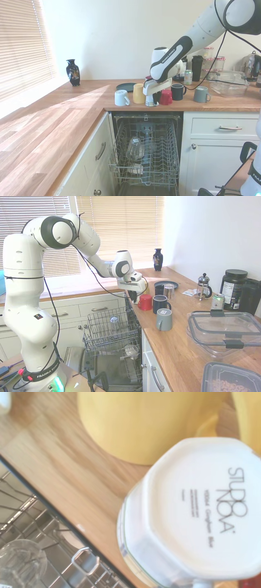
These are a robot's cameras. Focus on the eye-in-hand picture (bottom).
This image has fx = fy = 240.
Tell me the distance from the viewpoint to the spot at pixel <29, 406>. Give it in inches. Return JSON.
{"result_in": 7.5}
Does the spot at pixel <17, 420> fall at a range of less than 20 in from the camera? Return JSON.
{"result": true}
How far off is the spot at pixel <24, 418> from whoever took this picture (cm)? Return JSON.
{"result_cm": 18.8}
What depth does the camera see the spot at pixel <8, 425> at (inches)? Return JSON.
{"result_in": 7.4}
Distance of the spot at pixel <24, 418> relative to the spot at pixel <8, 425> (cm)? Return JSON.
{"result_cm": 1.3}
